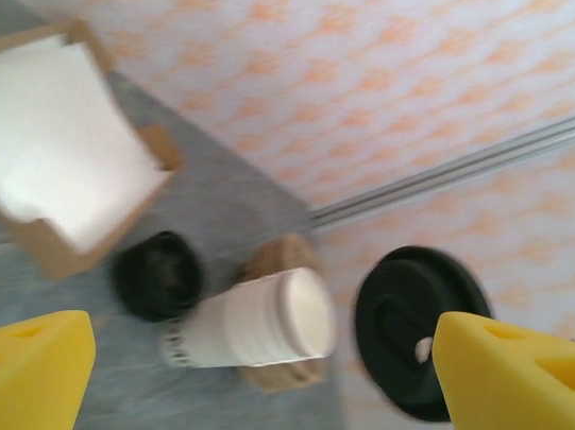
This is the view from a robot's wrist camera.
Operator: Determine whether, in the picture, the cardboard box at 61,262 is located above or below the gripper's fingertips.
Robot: Above.
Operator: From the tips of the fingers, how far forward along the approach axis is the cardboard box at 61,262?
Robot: 23.1 centimetres.
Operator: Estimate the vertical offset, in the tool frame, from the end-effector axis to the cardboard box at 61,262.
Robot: 16.1 centimetres down.
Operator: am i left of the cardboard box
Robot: No.
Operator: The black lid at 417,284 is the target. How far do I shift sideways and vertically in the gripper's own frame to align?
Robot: 7.6 centimetres to the right and 6.6 centimetres down.
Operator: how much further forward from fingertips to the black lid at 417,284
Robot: 9.4 centimetres.
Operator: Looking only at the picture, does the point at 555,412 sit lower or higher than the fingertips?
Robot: Lower.
